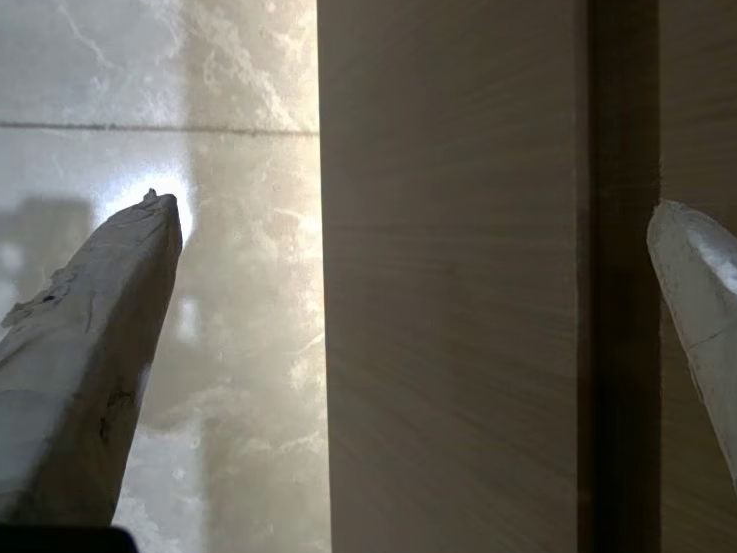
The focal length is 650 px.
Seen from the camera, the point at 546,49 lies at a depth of 20.6 centimeters.
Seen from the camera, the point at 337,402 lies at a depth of 43.1 centimeters.
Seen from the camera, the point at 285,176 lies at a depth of 65.4 centimeters.
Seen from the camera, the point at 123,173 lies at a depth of 59.8 centimeters.
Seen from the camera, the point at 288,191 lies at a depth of 65.7 centimeters.
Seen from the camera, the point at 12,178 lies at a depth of 56.5 centimeters.
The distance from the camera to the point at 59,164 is 57.8 centimeters.
